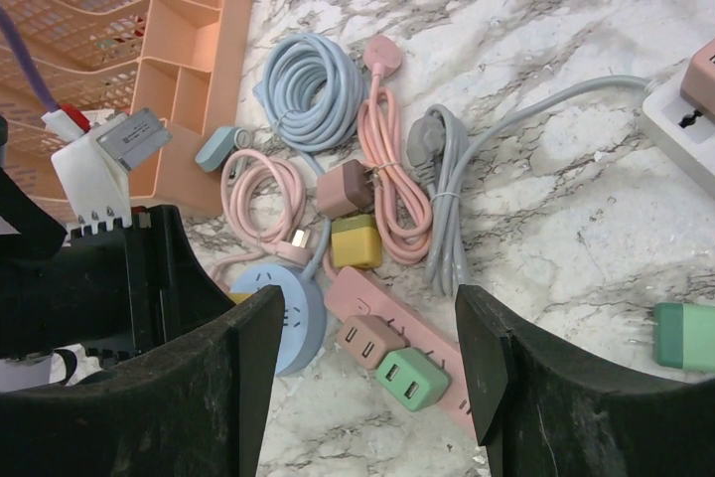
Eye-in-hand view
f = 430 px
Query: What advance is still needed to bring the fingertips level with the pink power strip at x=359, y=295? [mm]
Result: I'd say 121 millimeters.
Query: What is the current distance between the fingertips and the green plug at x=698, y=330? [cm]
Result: Something like 23.3 centimeters.
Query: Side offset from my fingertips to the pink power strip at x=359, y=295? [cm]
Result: About 1.8 centimeters to the left.
